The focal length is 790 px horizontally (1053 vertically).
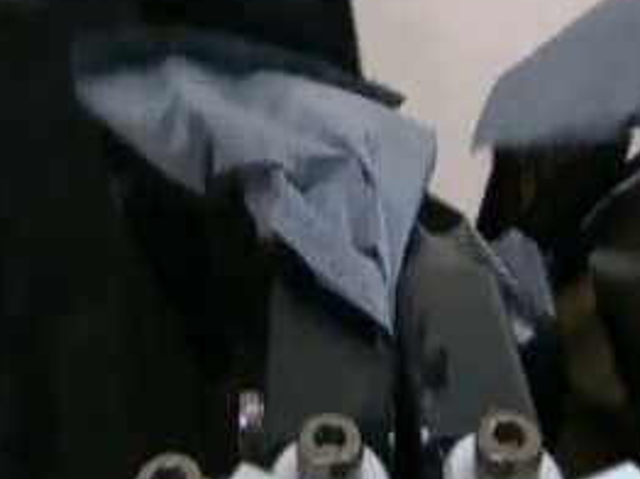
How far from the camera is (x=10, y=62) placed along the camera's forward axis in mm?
373

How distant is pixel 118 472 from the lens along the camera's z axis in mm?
403

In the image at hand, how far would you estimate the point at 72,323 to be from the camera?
1.256 feet

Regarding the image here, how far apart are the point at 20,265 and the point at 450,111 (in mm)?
349

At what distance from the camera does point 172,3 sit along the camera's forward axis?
1.365 ft

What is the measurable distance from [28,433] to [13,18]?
0.15 metres

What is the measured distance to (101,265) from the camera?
39.6 centimetres

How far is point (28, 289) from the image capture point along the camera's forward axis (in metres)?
0.37

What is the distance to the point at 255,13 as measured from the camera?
419 millimetres

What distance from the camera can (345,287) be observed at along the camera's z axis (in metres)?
0.11

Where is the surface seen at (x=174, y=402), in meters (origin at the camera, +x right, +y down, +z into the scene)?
(-0.078, 0.066, 0.424)

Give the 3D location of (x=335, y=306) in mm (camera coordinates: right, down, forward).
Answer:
(2, 7, 115)

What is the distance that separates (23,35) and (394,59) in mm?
274

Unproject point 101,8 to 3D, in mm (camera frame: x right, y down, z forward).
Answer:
(-113, -90, 405)

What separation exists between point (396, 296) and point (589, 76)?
0.384 ft

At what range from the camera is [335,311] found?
11.4 centimetres
